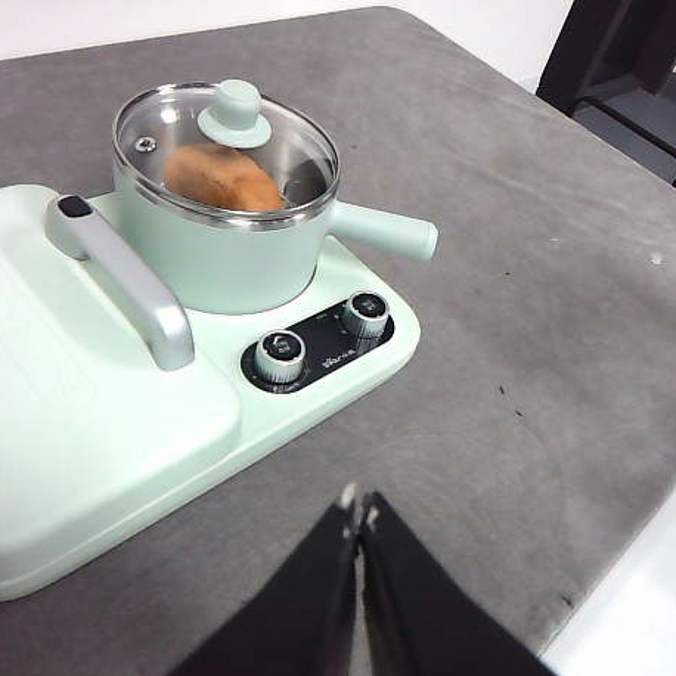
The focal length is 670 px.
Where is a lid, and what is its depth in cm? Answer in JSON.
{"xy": [248, 140], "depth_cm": 44.6}
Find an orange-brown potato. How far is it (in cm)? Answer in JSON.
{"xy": [208, 173], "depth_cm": 45.6}
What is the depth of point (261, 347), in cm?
44.6
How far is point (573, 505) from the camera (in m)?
0.518
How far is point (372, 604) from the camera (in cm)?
10.8
